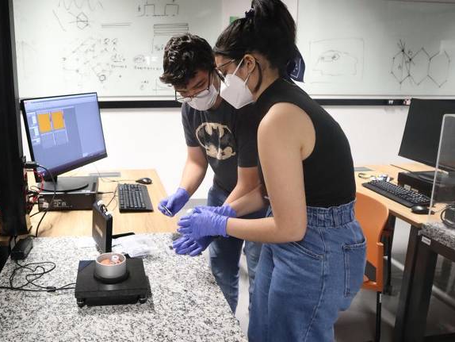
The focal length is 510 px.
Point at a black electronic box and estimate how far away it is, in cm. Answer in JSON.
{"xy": [70, 198], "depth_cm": 240.0}
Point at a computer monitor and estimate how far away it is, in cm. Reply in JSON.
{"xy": [64, 136], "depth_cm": 248.1}
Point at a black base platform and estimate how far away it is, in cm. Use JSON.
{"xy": [112, 291], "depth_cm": 160.6}
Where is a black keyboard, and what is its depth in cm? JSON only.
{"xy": [397, 193], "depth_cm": 278.4}
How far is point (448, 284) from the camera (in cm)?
316.7
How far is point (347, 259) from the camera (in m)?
1.737
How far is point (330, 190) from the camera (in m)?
1.695
